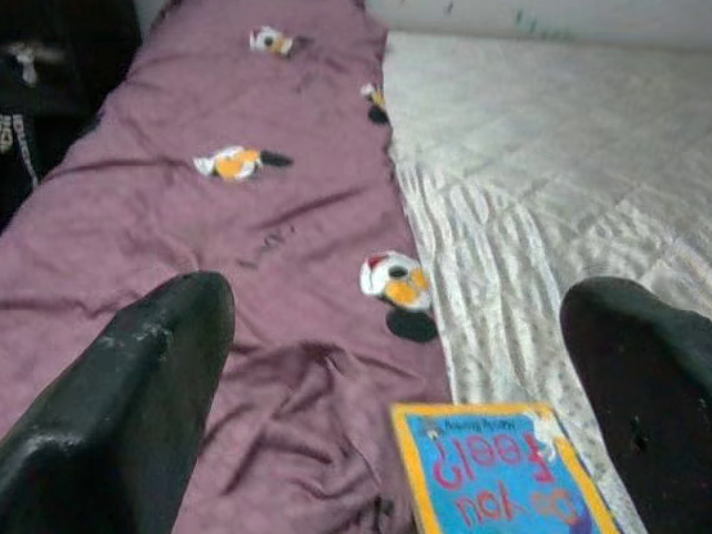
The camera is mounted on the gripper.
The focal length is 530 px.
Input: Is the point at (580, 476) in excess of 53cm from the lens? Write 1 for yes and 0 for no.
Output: 0
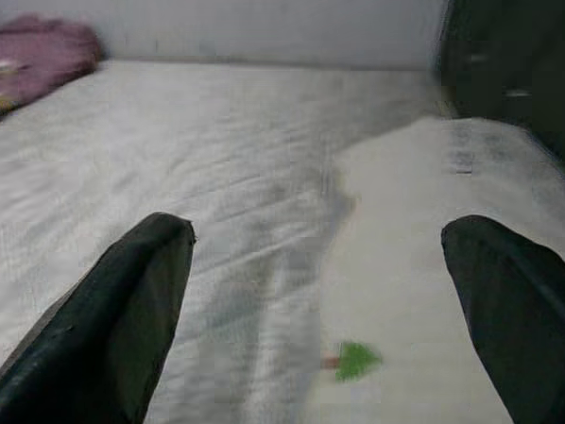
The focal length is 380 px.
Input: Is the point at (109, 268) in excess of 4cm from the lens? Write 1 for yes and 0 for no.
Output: 1
